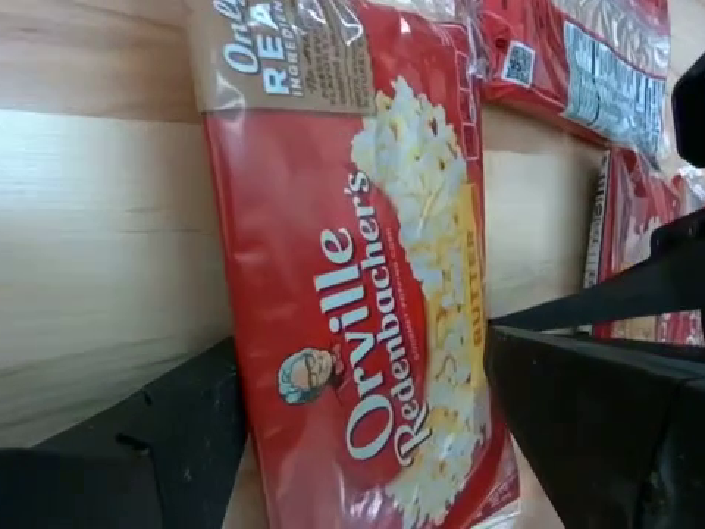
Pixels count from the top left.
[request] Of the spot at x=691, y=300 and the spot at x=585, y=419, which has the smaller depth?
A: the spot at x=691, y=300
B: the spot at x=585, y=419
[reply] B
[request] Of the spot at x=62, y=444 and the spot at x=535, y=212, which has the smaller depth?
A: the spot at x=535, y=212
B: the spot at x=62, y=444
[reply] B
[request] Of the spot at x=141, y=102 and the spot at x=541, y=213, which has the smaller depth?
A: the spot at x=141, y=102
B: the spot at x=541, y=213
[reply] A
